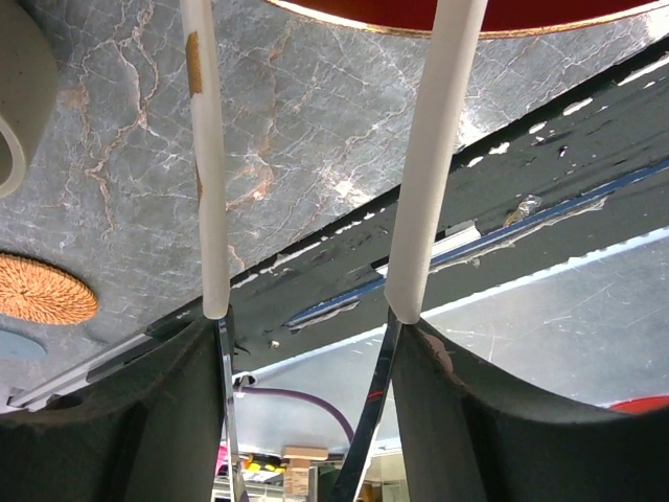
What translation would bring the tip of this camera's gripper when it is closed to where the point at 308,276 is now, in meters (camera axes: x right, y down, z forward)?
(-0.009, -0.002, 0.150)

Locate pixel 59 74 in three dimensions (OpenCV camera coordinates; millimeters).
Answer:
(-108, -69, 172)

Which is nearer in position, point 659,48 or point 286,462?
point 659,48

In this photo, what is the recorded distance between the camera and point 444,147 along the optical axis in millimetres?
104

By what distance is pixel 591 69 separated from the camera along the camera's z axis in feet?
0.58

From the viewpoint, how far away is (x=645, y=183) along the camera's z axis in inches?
8.82

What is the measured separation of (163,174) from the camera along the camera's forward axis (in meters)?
0.22

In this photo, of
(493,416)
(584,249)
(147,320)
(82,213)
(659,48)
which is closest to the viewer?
(493,416)

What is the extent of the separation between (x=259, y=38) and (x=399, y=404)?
5.22 inches

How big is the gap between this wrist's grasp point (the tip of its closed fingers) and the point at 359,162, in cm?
9.2

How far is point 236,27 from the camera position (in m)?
0.16

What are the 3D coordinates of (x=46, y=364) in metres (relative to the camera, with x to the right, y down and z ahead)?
(-0.296, 0.117, 0.449)

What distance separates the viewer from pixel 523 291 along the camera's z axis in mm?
313

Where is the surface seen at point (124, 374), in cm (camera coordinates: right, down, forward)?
(-4.0, 2.4, 8.5)

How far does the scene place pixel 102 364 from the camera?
17.40 inches

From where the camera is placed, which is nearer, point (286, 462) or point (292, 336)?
point (292, 336)

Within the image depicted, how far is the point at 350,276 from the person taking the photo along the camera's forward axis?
0.30 metres

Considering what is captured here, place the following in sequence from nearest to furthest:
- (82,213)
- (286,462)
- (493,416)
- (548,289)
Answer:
(493,416) < (82,213) < (548,289) < (286,462)

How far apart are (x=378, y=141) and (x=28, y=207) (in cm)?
19.3

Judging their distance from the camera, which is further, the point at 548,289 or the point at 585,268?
the point at 548,289

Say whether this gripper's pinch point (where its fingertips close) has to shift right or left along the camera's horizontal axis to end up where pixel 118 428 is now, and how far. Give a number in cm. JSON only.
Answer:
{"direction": "left", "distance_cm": 2.0}

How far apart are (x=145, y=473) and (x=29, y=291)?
30.2 cm

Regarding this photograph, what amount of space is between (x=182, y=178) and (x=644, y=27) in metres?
0.20

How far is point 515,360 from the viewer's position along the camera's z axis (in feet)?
1.37

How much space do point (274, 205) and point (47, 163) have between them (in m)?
0.11

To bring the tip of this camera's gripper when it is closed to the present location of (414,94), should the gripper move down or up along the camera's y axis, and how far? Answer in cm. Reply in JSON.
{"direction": "up", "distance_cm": 8.2}
